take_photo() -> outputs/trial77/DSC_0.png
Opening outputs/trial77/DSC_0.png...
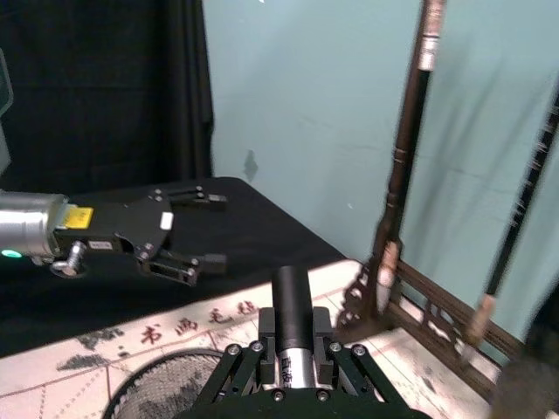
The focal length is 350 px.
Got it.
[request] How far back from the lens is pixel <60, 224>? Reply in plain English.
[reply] It's 0.294 m away.
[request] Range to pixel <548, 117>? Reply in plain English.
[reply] 0.178 m, roughly.
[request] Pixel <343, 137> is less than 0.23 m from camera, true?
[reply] No.
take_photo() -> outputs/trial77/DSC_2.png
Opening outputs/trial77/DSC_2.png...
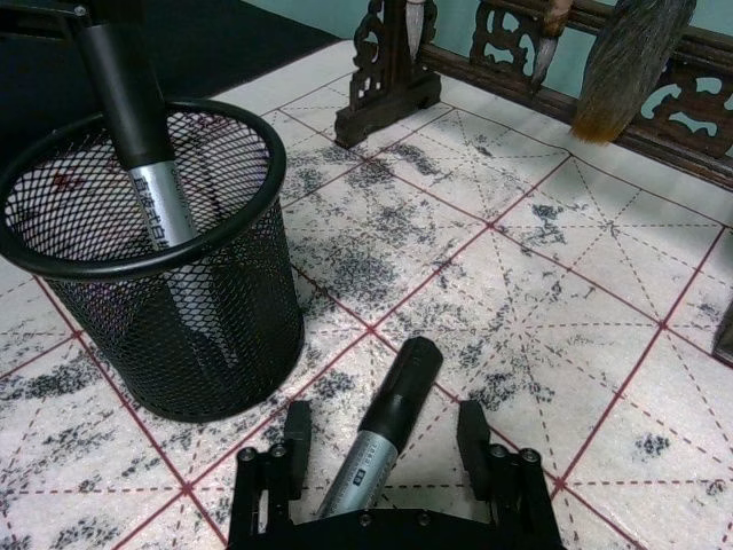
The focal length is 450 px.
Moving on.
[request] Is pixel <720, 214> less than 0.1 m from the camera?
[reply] No.
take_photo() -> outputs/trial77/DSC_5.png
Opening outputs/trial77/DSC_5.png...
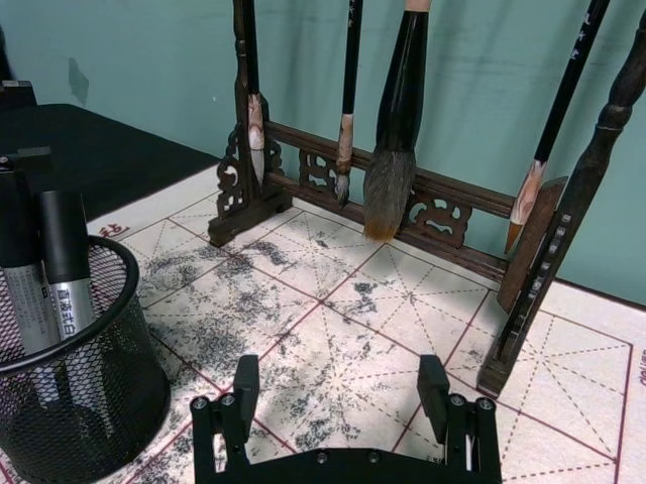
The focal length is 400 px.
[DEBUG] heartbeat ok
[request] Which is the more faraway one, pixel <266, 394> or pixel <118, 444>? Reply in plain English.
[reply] Pixel <266, 394>, I'd say.
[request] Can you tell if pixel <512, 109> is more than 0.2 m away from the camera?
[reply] Yes.
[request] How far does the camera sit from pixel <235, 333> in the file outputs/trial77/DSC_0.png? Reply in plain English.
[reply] It's about 0.367 m away.
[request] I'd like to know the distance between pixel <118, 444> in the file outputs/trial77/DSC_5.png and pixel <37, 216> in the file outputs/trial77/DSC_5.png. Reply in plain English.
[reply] 0.119 m
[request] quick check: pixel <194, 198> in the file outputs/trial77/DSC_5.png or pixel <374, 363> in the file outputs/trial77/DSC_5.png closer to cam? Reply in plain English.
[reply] It's pixel <374, 363> in the file outputs/trial77/DSC_5.png.
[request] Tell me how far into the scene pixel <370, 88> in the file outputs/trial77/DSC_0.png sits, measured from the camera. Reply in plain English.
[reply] The depth is 0.429 m.
